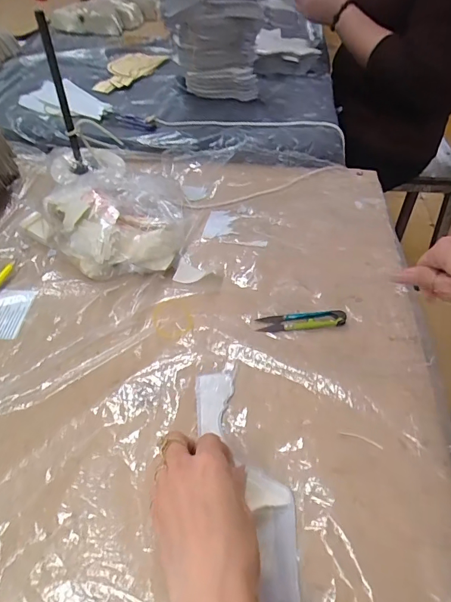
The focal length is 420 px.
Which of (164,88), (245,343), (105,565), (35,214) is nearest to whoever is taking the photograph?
(105,565)

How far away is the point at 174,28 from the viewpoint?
28.36 inches

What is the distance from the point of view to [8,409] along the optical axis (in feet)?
1.19

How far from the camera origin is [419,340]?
0.44m

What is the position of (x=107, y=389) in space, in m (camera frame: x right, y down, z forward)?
(-0.114, 0.086, 0.408)

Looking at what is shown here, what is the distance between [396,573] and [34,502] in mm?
277

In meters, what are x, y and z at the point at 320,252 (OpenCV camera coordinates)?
(0.122, -0.062, 0.536)

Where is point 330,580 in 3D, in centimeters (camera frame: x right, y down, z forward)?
(7.5, 19.9, 30.1)

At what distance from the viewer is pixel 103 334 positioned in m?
0.44

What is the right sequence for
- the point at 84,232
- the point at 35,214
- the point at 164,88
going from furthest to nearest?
the point at 164,88
the point at 35,214
the point at 84,232

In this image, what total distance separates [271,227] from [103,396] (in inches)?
12.30

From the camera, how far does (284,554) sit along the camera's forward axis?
31.2 centimetres

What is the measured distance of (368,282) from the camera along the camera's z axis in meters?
0.49

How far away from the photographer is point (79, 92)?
2.491 ft

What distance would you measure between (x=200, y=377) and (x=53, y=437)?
0.461ft

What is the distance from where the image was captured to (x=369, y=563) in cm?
30.4

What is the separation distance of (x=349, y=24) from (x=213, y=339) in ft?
2.55

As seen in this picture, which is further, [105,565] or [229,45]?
[229,45]

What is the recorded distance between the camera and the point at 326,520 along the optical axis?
0.32 meters

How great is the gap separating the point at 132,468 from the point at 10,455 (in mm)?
105

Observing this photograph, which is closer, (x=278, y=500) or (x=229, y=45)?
(x=278, y=500)

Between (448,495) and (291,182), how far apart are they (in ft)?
1.48

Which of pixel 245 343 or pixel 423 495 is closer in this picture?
pixel 423 495
